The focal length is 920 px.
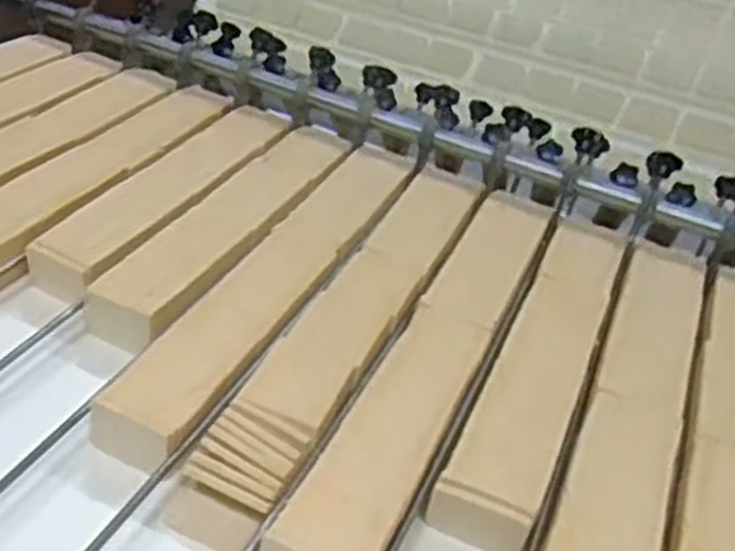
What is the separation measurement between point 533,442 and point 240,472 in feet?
0.800

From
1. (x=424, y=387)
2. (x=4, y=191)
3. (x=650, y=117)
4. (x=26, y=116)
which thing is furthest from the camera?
(x=650, y=117)

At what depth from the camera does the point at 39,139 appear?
1.063 m

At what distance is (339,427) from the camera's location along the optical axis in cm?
75.5

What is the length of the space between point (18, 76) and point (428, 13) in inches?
31.13

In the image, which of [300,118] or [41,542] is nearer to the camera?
[41,542]

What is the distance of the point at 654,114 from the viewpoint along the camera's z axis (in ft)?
5.159

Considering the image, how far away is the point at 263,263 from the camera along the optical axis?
3.044ft

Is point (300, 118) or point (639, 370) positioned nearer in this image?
point (639, 370)

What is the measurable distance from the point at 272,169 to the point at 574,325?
1.308 feet

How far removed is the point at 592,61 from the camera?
5.356 feet

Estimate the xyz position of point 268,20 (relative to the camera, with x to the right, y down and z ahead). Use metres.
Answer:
(-0.185, -0.472, 1.705)

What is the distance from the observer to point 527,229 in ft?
3.537

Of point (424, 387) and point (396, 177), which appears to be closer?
point (424, 387)

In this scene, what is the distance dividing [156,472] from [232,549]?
9.3 centimetres

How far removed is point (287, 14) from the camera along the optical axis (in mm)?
1708

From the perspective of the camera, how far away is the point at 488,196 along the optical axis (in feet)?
3.730

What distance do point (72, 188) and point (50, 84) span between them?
267 mm

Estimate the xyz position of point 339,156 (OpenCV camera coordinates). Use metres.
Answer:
(-0.036, -0.148, 1.150)

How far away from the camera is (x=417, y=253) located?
99.5 centimetres

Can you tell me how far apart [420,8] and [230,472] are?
3.883 feet

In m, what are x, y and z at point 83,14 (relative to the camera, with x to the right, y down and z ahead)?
(-0.400, -0.369, 1.264)

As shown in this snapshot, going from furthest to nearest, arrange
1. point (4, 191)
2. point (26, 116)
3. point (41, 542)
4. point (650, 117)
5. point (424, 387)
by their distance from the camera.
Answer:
1. point (650, 117)
2. point (26, 116)
3. point (4, 191)
4. point (424, 387)
5. point (41, 542)
